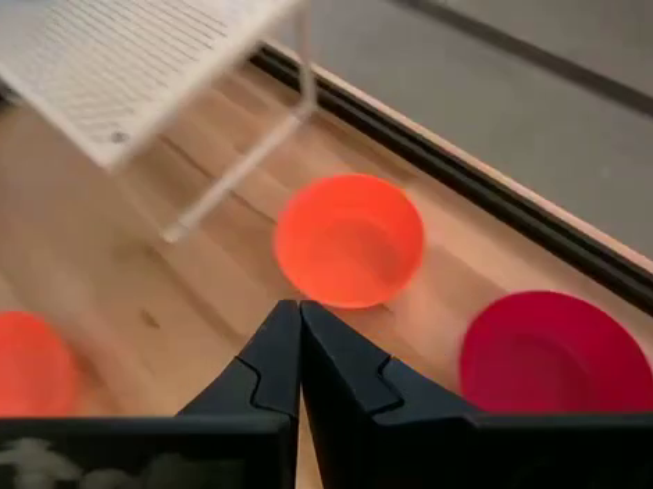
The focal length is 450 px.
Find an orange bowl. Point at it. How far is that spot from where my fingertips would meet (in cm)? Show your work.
Where the fingertips would meet: at (308, 323), depth ≈ 10.9 cm
Orange bowl: at (348, 243), depth ≈ 40.7 cm
Forward = object depth - fingertip depth = 40.7 - 10.9 = 29.8 cm
Right of the fingertips ≈ 6.4 cm
Down from the fingertips ≈ -2.1 cm
Total distance = √(forward² + right² + down²) = √(29.8² + 6.4² + (-2.1)²) = 30.6 cm
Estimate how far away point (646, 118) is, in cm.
134.0
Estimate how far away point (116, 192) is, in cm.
47.7
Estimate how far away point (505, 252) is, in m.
0.38
